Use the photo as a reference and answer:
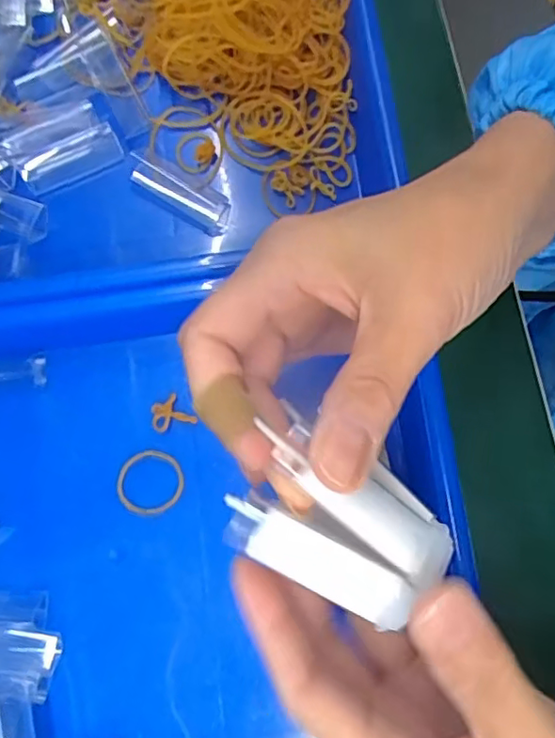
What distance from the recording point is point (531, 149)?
7.77 inches

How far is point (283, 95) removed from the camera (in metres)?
0.31

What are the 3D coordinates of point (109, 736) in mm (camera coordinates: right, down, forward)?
(-76, 167, 262)

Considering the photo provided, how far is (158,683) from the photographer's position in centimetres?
27.1

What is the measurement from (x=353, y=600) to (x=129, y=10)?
1.087 feet

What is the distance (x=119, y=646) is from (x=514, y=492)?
229 mm

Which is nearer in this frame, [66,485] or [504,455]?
[66,485]

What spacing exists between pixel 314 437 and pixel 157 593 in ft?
0.53

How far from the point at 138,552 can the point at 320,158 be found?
0.740 ft

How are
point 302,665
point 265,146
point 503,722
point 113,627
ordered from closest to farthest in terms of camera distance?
point 503,722
point 302,665
point 113,627
point 265,146

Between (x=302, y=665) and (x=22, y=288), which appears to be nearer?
(x=302, y=665)

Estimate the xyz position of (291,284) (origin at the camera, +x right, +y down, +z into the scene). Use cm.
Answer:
(0.4, -2.7, 18.0)

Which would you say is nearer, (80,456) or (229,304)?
(229,304)

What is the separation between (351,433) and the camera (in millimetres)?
167

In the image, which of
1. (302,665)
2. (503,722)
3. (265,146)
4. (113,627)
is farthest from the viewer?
(265,146)

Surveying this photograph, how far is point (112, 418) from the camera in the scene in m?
0.29

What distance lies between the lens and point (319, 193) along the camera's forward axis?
12.17 inches

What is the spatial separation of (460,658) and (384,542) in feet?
0.12

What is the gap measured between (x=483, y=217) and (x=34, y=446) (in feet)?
0.77

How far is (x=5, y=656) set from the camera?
0.869ft

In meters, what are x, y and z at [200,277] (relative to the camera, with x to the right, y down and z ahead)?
(-0.037, -0.045, 0.281)

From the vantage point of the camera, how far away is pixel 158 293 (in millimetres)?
279

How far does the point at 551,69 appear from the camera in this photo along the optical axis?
0.673ft
